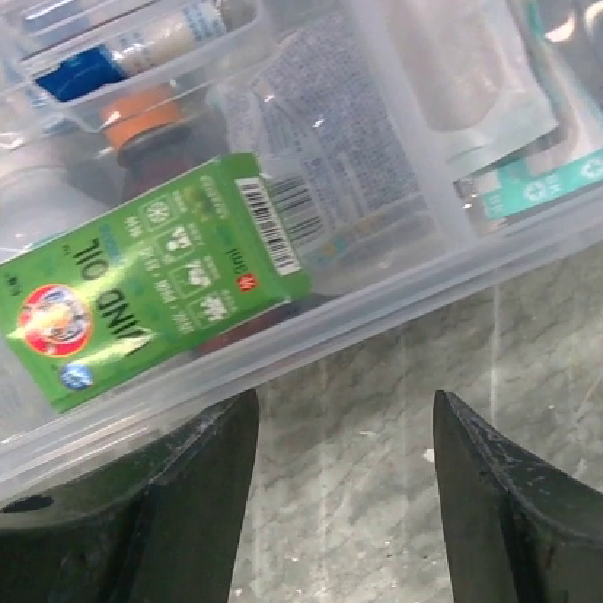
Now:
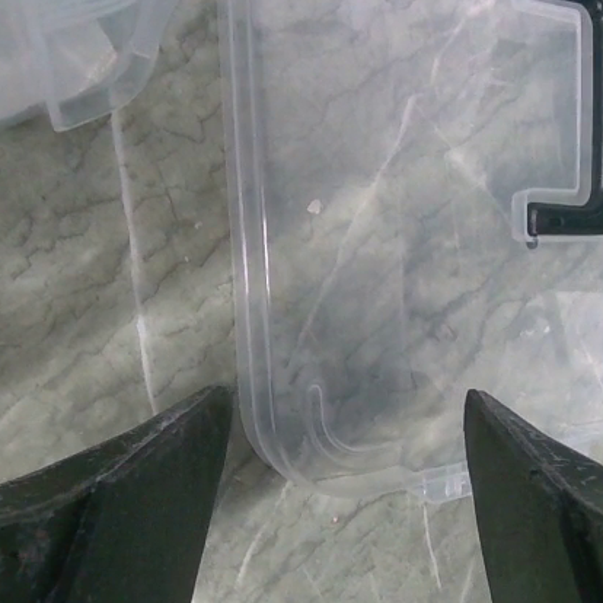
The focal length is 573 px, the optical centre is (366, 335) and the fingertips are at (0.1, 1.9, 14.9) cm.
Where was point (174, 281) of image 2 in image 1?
[515, 349]
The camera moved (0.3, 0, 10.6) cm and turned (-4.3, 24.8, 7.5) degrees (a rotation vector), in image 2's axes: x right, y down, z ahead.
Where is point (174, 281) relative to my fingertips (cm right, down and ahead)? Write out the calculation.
In image 1: (515, 349)
Lens distortion: small
Without the rotation = (515, 349) rotated by (4.3, -24.8, -7.5) degrees = (261, 303)
Disparity in x = 261 - 174 = 87 px
Pixels from centre = 261 - 366 = -105 px
Depth = (focal length · move right - pixels from centre · move ahead) / disparity = (573 · 0.3 - (-105) · 10.6) / 87 = (171.9 - (-1113)) / 87 = 1284.9 / 87 = 14.8 cm
Right of the camera = (x - centre x) · depth / focal length = (174 - 366) · 14.8 / 573 = -5.0 cm
Down from the camera = (y - centre y) · depth / focal length = (281 - 335) · 14.8 / 573 = -1.4 cm
From the fingertips = (right, down, depth) - fingertips = (-5.0, -1.4, 14.8) - (0.1, 1.9, 14.9) = (-5.1, -3.3, -0.1) cm
Between the fingers? no
